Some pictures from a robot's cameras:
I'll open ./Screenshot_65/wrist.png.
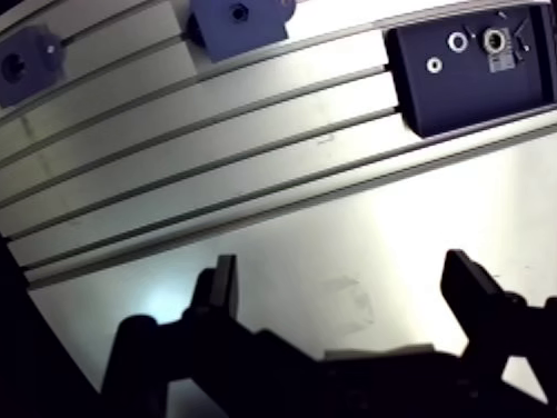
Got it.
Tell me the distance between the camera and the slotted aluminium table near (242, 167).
488 millimetres
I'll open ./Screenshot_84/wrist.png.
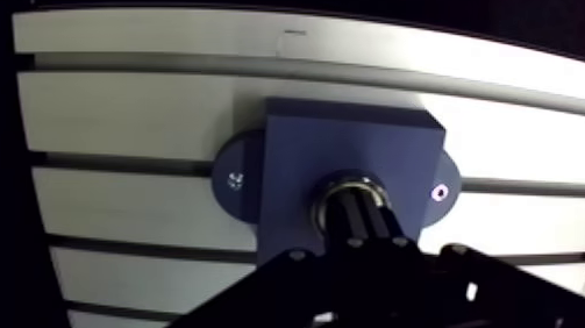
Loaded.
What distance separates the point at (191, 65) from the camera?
191 millimetres
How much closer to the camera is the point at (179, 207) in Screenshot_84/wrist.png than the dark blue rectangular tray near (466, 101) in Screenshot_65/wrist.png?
243 millimetres
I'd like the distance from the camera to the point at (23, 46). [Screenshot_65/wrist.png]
390 millimetres
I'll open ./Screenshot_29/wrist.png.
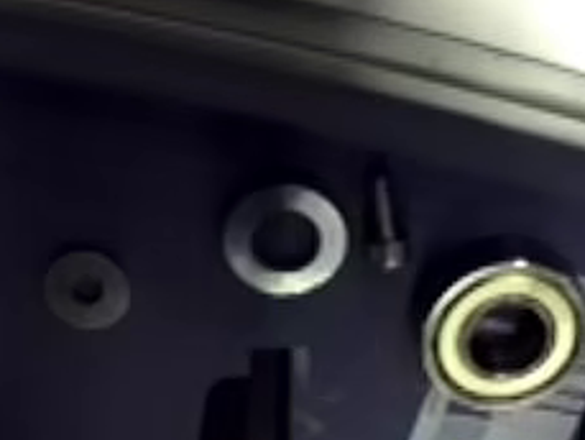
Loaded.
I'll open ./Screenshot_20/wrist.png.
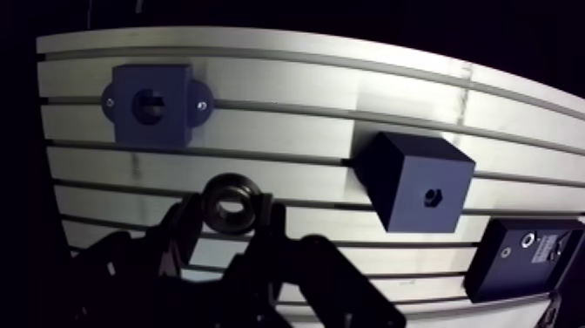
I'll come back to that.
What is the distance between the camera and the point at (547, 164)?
346 millimetres
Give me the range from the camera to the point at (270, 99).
310 millimetres
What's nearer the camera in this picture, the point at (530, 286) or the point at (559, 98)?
The point at (559, 98)
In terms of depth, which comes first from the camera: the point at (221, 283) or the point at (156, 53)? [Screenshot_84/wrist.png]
The point at (156, 53)
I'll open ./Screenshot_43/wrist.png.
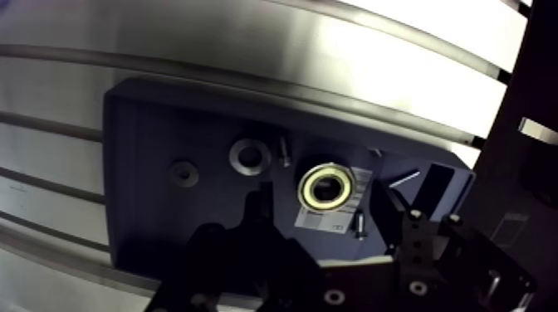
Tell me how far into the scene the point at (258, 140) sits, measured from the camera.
173 millimetres
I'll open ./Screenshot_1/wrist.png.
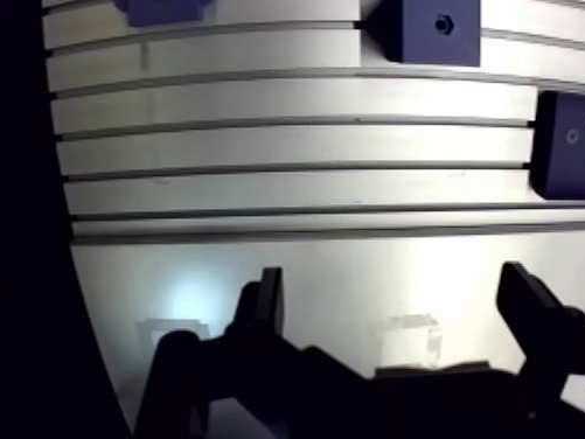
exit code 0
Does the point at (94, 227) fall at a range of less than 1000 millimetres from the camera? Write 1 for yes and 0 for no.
1
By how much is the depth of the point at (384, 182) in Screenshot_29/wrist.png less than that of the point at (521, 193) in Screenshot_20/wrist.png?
179 millimetres
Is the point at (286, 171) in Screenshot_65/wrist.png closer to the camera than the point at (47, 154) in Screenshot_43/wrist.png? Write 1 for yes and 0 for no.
0
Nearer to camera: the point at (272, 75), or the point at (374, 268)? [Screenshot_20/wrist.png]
The point at (272, 75)
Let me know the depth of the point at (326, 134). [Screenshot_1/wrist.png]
464 millimetres
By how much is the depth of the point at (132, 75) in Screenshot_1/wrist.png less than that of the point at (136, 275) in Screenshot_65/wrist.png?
88 millimetres
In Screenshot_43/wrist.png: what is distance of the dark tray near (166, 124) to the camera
172 millimetres
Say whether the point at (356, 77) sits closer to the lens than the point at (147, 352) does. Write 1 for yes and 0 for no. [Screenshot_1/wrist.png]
1
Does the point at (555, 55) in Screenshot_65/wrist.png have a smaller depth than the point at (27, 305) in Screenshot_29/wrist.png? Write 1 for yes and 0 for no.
0
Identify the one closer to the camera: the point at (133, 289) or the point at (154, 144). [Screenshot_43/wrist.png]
The point at (154, 144)
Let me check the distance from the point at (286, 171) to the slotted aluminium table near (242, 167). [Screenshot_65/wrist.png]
50 millimetres
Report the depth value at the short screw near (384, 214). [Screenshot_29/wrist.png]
183 millimetres
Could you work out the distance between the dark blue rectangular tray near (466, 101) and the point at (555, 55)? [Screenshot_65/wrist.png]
137 millimetres
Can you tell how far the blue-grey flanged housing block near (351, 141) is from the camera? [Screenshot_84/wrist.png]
178 millimetres
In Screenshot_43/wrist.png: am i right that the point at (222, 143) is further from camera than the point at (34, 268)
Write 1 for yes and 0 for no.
0
